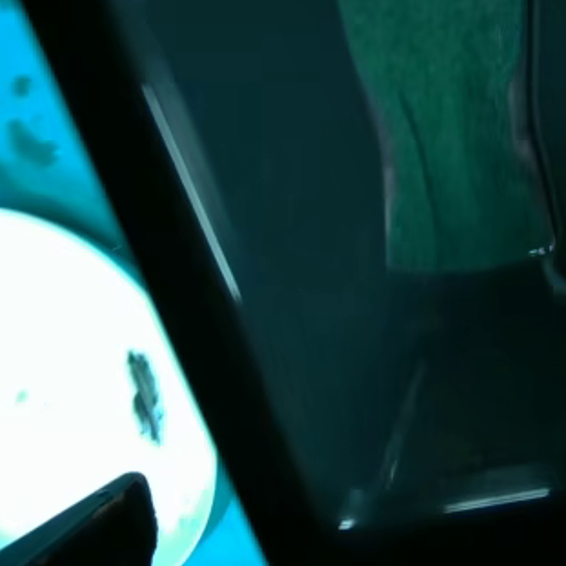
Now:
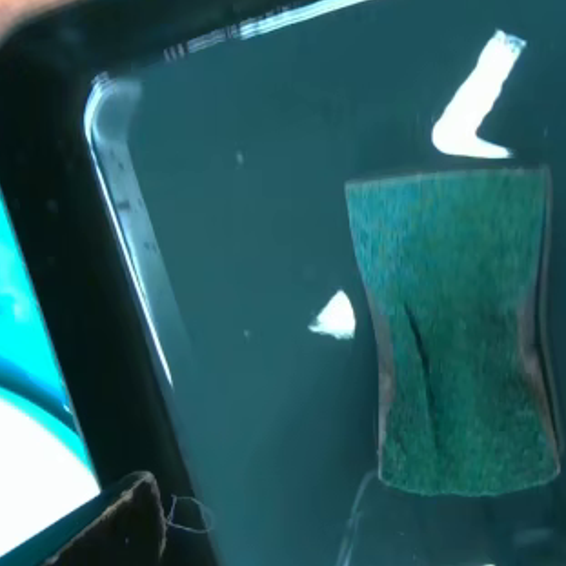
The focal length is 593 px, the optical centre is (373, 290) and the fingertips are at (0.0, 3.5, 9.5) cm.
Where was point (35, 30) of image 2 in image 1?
out of view
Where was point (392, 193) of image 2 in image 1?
out of view
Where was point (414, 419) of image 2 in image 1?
[414, 204]
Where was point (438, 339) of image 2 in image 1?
[431, 122]
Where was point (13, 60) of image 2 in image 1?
out of view
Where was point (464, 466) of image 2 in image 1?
[464, 243]
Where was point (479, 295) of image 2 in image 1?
[466, 72]
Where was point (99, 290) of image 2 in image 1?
[136, 142]
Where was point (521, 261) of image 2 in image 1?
[505, 36]
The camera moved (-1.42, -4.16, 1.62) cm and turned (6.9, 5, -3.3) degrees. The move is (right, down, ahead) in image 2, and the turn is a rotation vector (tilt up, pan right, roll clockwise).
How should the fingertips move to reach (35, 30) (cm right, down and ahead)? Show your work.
Same point in image 1: out of view, so can't triangulate
Estimated depth: about 16.1 cm
Right of the camera: about -9.3 cm
Down from the camera: about -7.2 cm
Offset = (right, down, depth) - fingertips = (-9.3, -7.2, 16.1) - (0.0, 3.5, 9.5) = (-9.3, -10.7, 6.6) cm
Would the fingertips close on that exact spot? no
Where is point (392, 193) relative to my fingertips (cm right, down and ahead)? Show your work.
Same point in image 1: out of view, so can't triangulate
Estimated depth: about 16.3 cm
Right of the camera = (x - centre x) * depth / focal length = (392 - 373) * 16.3 / 593 = 0.5 cm
Down from the camera = (y - centre y) * depth / focal length = (193 - 290) * 16.3 / 593 = -2.7 cm
Offset = (right, down, depth) - fingertips = (0.5, -2.7, 16.3) - (0.0, 3.5, 9.5) = (0.5, -6.2, 6.8) cm
Would the fingertips close on that exact spot? no
